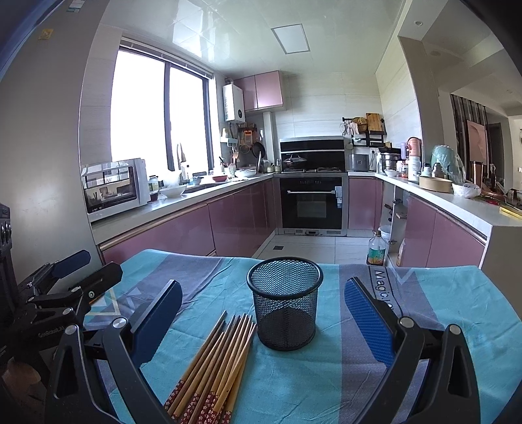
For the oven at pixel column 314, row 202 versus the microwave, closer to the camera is the microwave.
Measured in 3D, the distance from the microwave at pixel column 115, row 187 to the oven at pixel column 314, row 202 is 2.06 meters.
